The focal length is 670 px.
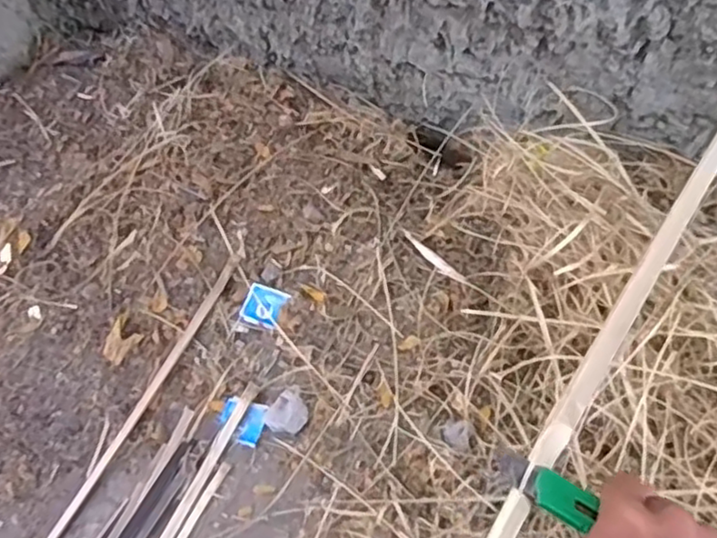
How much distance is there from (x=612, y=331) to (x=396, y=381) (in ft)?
1.762

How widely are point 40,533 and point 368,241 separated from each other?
59.0cm

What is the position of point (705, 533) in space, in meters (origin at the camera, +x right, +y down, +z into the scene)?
(0.177, 0.135, 0.334)

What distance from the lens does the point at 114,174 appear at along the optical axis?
112.3cm

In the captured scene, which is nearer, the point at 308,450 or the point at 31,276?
the point at 308,450

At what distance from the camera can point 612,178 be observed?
924 mm

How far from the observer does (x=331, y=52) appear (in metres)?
1.135

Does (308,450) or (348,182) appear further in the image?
(348,182)

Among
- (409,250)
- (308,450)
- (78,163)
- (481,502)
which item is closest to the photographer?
(481,502)

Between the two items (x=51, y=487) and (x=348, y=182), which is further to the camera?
(x=348, y=182)

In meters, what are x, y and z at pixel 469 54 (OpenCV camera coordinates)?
(0.172, -0.332, 1.035)

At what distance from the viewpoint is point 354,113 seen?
45.99 inches

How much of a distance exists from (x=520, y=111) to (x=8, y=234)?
33.08 inches

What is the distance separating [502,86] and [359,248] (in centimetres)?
34.4

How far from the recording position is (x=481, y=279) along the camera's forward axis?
98.9cm

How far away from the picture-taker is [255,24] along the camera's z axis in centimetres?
114.4

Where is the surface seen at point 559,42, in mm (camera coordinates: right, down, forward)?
(290, -327, 958)

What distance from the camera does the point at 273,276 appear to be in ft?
3.409

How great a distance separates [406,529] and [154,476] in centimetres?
34.5

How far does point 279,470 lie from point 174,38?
74.5 cm

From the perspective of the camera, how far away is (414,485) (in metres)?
0.872

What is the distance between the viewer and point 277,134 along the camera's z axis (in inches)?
45.39

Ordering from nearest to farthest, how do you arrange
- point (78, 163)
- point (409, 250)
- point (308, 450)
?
point (308, 450), point (409, 250), point (78, 163)
